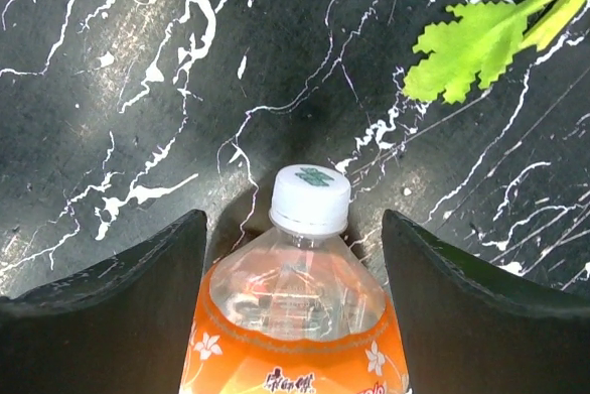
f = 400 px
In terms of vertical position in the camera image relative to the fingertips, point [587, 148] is further up.
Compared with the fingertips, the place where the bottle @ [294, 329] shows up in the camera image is lower.
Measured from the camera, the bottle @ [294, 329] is 6 inches away.
